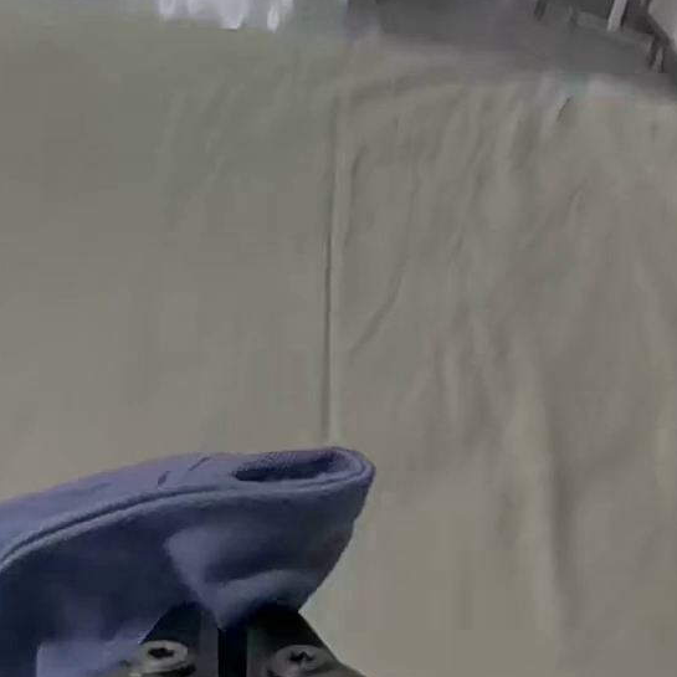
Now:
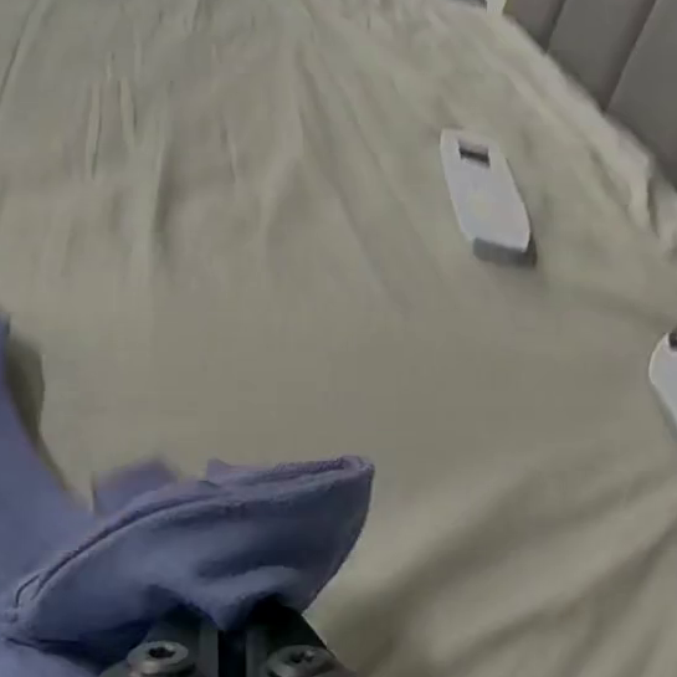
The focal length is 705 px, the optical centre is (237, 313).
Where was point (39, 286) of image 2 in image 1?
out of view
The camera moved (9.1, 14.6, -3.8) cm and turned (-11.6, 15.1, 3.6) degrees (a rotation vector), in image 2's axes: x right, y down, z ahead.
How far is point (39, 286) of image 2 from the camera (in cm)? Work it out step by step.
Same point in image 1: out of view, so can't triangulate
Depth by eye ≈ 28.1 cm
